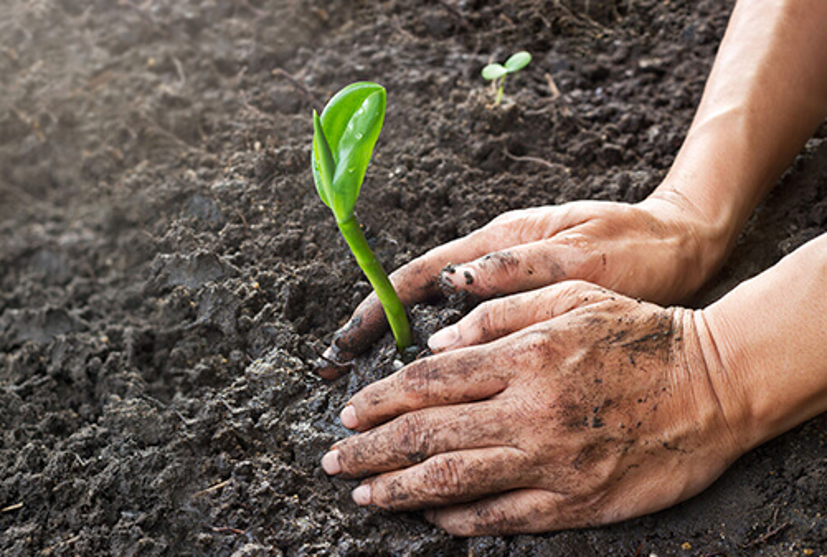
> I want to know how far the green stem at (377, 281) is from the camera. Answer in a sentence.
The estimated depth of the green stem at (377, 281) from the camera is 20.7 inches.
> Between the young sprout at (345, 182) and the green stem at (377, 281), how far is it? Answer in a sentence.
Measured point to point, the green stem at (377, 281) and the young sprout at (345, 182) are 2.3 inches apart.
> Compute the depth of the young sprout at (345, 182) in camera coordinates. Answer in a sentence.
The young sprout at (345, 182) is at a depth of 19.1 inches.
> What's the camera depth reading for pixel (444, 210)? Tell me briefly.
In camera coordinates, pixel (444, 210) has a depth of 25.9 inches.
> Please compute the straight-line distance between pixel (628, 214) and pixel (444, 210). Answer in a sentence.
The segment joining pixel (628, 214) and pixel (444, 210) has a length of 4.9 inches.
